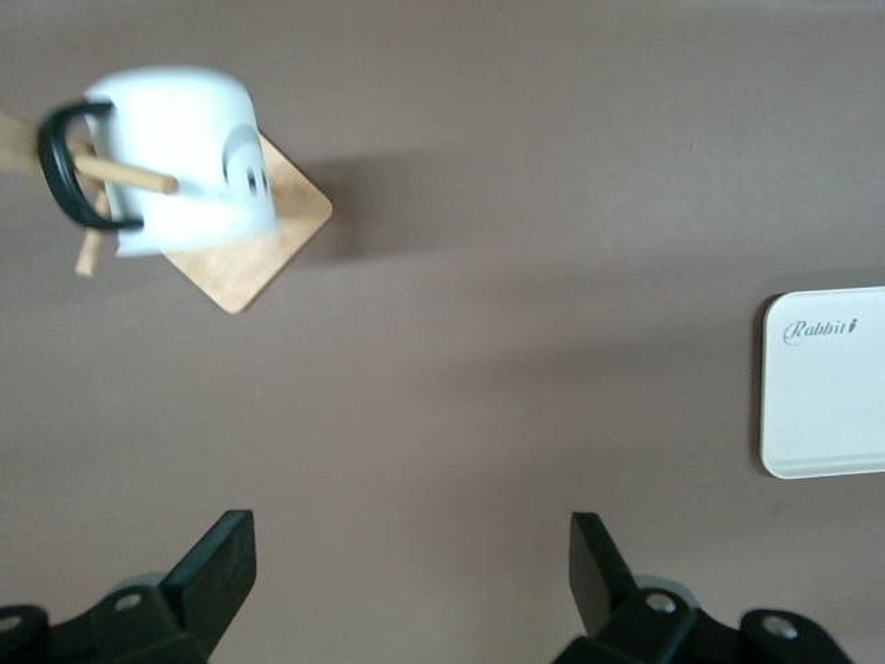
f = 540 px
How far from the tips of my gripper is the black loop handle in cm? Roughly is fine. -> 24
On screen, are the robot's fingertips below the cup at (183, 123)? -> yes
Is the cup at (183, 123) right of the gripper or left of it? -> left
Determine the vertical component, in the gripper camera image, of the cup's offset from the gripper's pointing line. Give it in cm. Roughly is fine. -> up 16
